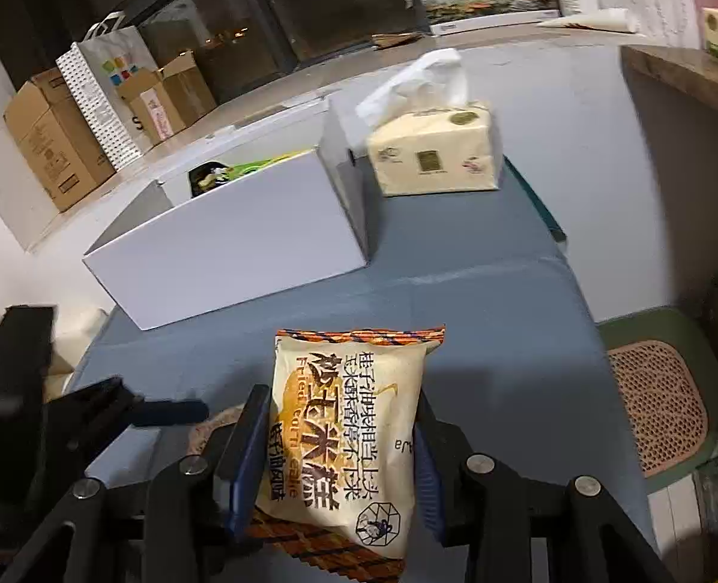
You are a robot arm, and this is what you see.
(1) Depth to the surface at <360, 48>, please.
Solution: 84.5 cm
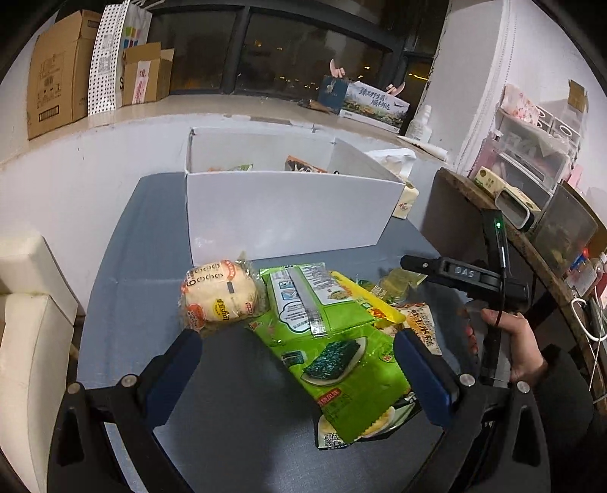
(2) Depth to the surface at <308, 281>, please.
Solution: 21.9 cm
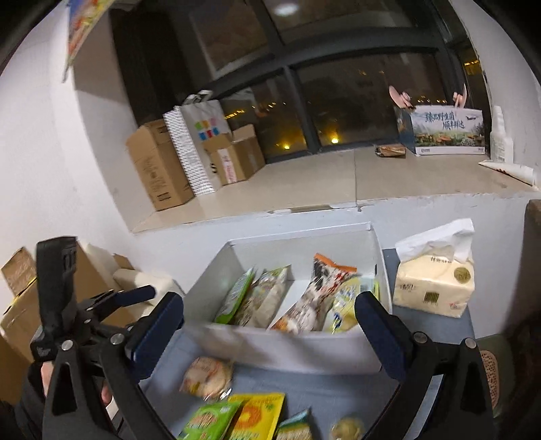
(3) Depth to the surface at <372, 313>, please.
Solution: 8.5 cm
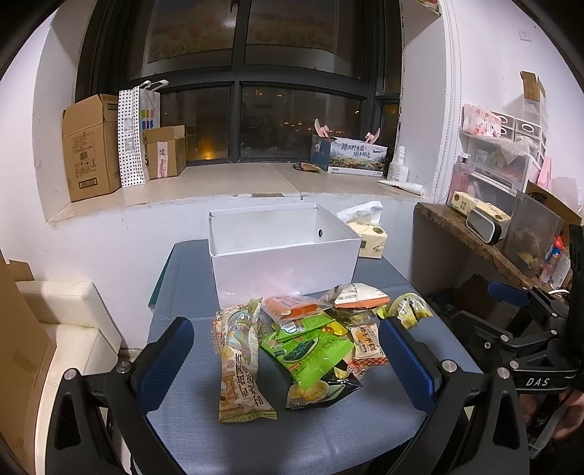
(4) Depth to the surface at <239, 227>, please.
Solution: 54.7 cm
